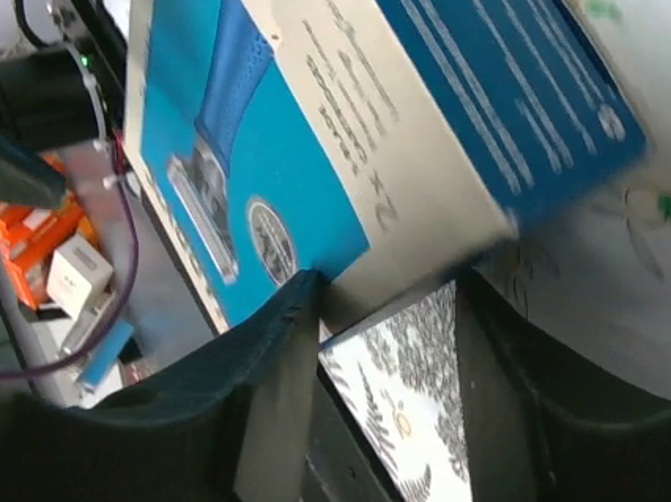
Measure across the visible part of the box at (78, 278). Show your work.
Real size: about 6.9 cm
Endpoints: (54, 254), (97, 298)
Apparent size = sqrt((97 - 54)^2 + (298 - 254)^2) = 62 px
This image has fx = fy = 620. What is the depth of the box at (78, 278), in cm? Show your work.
Depth = focal length * real size / apparent size = 620 * 6.9 / 62 = 69.0 cm
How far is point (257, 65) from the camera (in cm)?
13.2
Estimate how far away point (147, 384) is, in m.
0.080
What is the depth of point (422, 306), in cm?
18.1
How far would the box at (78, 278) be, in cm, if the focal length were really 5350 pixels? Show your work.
Depth = focal length * real size / apparent size = 5350 * 6.9 / 62 = 595.4 cm
